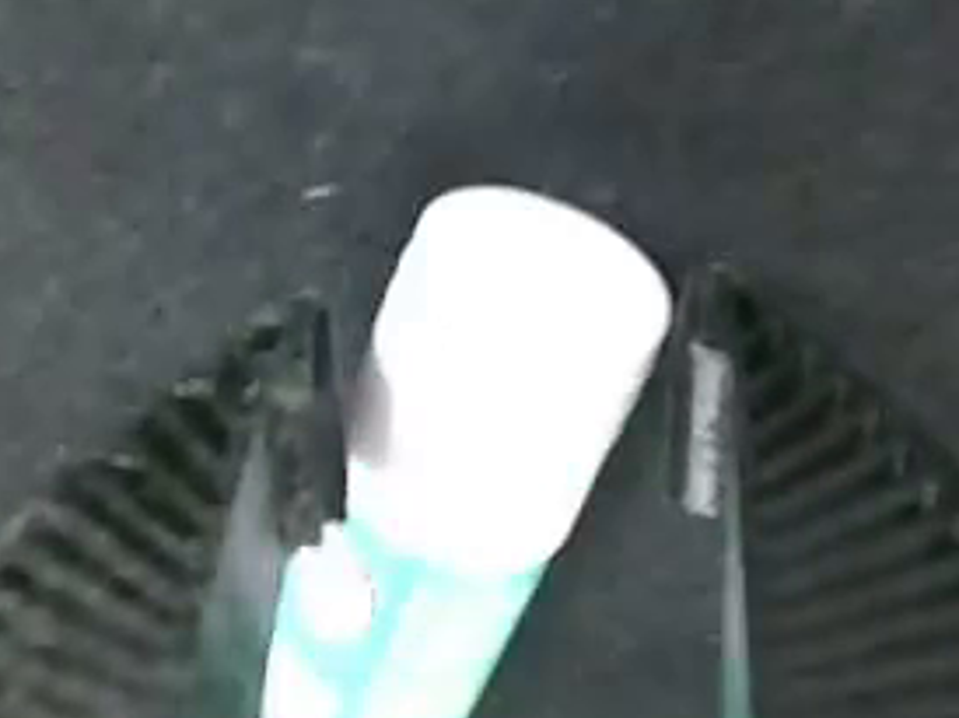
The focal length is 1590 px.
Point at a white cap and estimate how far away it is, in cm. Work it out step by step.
Location: (519, 327)
Opposite edges: (427, 558), (567, 207)
Apparent size = √((567 − 427)² + (558 − 207)²) = 378 px
Actual size ≈ 3.0 cm
Distance = focal length × actual size / apparent size = 1590 × 3.0 / 378 = 12.6 cm
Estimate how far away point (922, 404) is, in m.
0.13
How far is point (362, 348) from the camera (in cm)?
12.8
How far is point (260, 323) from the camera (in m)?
0.12
